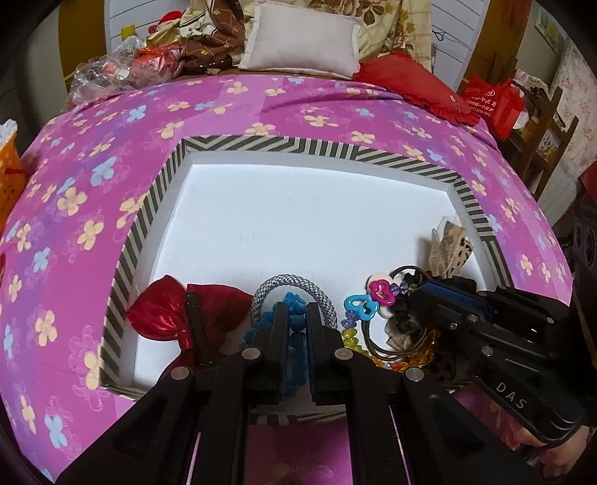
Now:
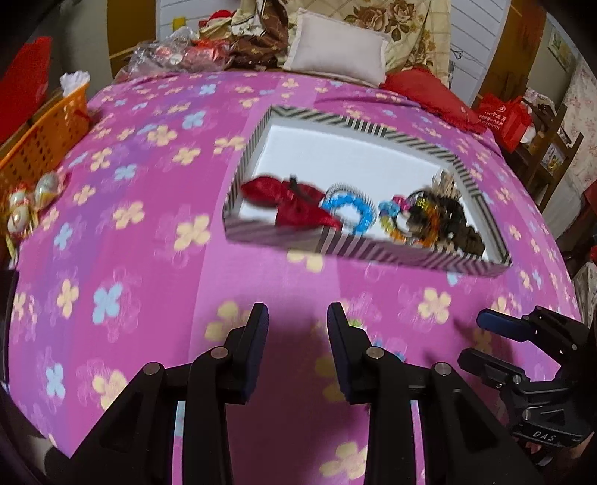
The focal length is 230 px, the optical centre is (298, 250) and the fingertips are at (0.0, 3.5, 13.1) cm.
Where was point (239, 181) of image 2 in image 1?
[125, 295]
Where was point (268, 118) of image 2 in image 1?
[182, 156]
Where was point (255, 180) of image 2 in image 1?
[146, 294]
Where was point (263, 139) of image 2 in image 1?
[174, 191]
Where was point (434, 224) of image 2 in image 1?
[432, 340]
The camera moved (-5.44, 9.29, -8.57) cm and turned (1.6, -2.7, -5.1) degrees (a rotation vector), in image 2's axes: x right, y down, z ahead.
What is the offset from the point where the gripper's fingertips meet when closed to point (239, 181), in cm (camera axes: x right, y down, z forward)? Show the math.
In image 1: (125, 295)
Lens distortion: too large to triangulate
Estimated depth ≈ 19.9 cm
Right of the camera ≈ -5.5 cm
Down from the camera ≈ -6.4 cm
From the fingertips = (right, down, depth) - fingertips = (-5.5, -6.4, 19.9) - (0.0, 3.5, 13.1) = (-5.5, -9.9, 6.8) cm
Between the fingers? no
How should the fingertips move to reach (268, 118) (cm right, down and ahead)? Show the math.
In image 1: (182, 156)
Lens distortion: too large to triangulate
Estimated depth ≈ 28.0 cm
Right of the camera ≈ -4.2 cm
Down from the camera ≈ -18.4 cm
From the fingertips = (right, down, depth) - fingertips = (-4.2, -18.4, 28.0) - (0.0, 3.5, 13.1) = (-4.2, -21.9, 14.9) cm
Between the fingers? no
